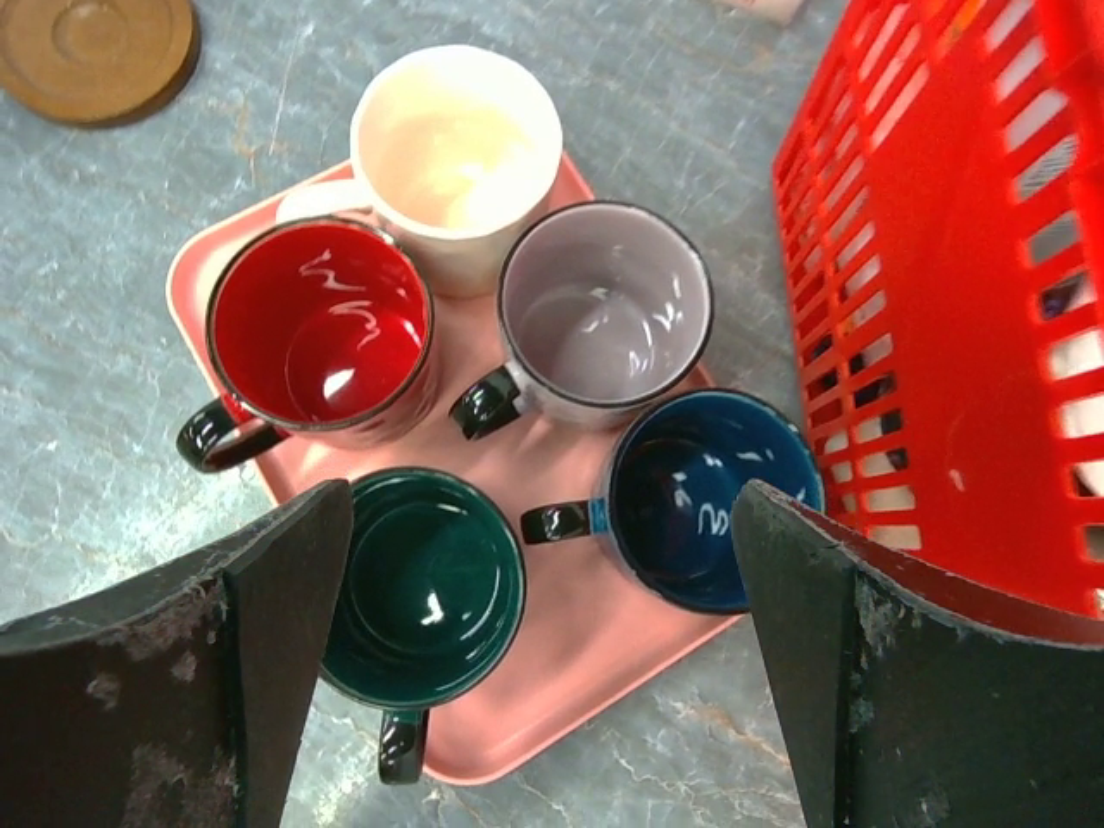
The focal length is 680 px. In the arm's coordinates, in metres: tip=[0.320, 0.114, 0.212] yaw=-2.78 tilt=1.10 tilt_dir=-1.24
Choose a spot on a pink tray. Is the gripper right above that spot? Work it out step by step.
Pink tray: pixel (570, 682)
Spot straight below the gripper: (518, 525)
Offset right in the image: about 0.029 m
Offset up in the image: about -0.071 m
Image right, in the arm's axes = (cos(yaw), sin(yaw)) = (cos(-2.78), sin(-2.78)) = (-0.935, -0.354)
Image up, in the arm's axes = (-sin(yaw), cos(yaw)) = (0.354, -0.935)
Move = offset right * image right + offset up * image up = 0.029 * (-0.935, -0.354) + (-0.071) * (0.354, -0.935) = (-0.052, 0.056) m
New position = tip + move = (0.320, 0.114) + (-0.052, 0.056) = (0.268, 0.170) m
Length of the move = sqrt((-0.052)^2 + 0.056^2) = 0.076 m
Lined up (within 0.02 m)? 0.076 >= 0.02, so no
